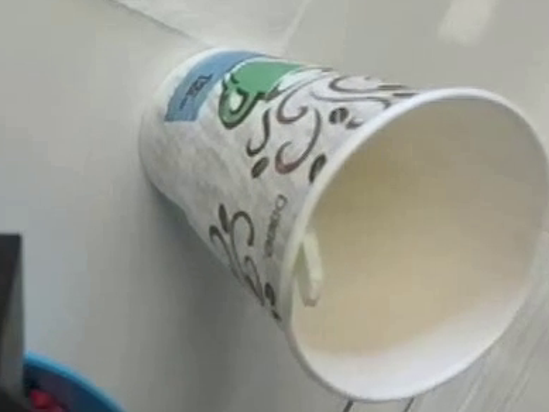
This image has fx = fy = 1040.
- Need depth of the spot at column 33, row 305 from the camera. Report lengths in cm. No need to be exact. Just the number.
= 35
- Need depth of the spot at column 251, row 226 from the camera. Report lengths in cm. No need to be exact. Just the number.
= 28
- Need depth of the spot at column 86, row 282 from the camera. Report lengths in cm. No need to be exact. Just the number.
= 36
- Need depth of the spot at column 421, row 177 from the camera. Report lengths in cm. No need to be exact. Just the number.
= 31
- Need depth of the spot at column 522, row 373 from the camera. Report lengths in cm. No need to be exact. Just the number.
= 50
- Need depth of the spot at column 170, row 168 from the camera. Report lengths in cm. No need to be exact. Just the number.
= 33
